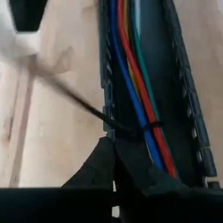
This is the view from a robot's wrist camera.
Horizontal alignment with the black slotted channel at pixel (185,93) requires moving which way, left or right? right
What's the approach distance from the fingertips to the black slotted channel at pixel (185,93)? 35 mm
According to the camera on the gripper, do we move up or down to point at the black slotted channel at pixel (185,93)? up
